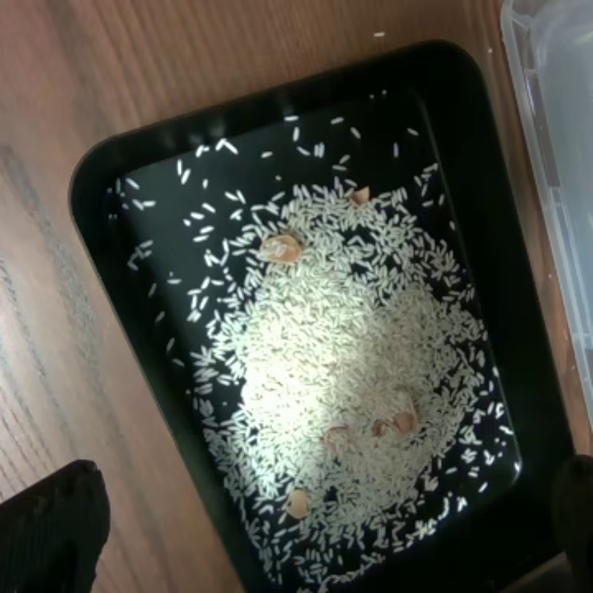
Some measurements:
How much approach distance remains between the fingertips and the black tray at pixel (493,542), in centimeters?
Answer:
15.5 cm
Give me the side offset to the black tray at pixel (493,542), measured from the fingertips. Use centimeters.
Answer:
right 10.1 cm
